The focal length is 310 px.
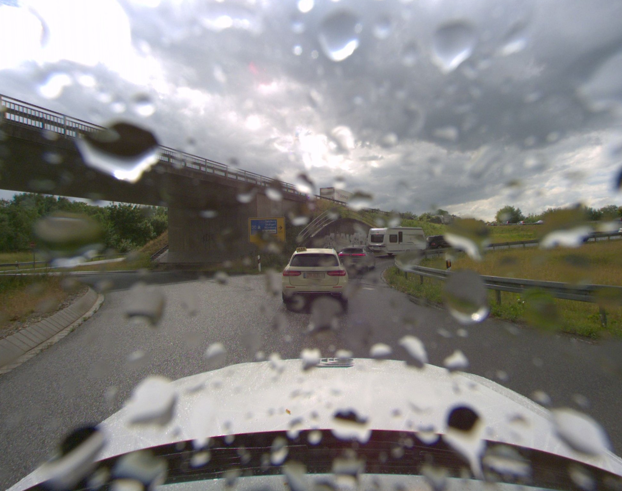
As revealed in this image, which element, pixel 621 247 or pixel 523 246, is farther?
pixel 523 246

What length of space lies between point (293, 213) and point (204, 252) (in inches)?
373

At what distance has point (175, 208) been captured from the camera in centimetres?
3215

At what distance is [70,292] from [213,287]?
4.24m

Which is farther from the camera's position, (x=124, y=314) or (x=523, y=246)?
(x=523, y=246)

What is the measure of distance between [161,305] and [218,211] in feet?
72.7

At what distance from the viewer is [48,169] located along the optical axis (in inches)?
605

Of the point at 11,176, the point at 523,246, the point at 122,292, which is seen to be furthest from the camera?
the point at 523,246

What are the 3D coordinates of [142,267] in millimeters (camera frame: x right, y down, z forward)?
(-15960, 2023, 30388)

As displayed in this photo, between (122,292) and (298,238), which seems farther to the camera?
(298,238)

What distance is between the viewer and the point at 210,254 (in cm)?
2940

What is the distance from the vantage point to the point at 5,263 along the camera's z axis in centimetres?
4259

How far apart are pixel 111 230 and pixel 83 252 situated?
8547 mm

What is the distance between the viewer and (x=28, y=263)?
45107mm

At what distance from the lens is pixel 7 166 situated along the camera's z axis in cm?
1415

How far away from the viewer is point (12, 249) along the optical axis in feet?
173

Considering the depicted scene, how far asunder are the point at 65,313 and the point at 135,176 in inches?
548

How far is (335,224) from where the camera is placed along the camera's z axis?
1169 inches

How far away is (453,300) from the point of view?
24.2 ft

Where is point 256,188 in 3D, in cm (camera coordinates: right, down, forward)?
(-463, -489, 2710)

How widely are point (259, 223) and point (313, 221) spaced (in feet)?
27.1

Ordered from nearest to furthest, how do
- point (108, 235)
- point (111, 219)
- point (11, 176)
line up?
point (11, 176)
point (108, 235)
point (111, 219)

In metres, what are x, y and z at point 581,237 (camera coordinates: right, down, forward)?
(28.66, -0.83, 31.77)
